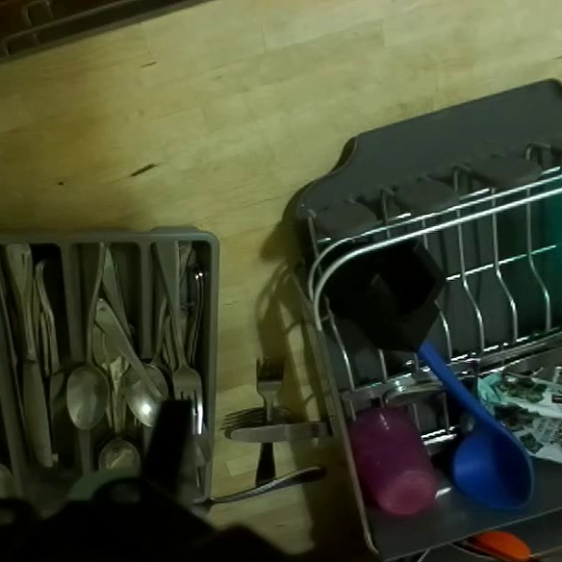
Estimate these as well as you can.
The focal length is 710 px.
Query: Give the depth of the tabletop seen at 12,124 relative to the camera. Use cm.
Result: It's 54.0 cm away.
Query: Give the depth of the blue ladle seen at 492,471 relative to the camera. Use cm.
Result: It's 68.1 cm away.
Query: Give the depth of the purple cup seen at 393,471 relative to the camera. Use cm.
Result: It's 63.0 cm away.
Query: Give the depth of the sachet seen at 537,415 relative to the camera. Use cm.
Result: It's 64.4 cm away.
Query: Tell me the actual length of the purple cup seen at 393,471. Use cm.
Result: Probably 10.7 cm.
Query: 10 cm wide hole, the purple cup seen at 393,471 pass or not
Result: yes
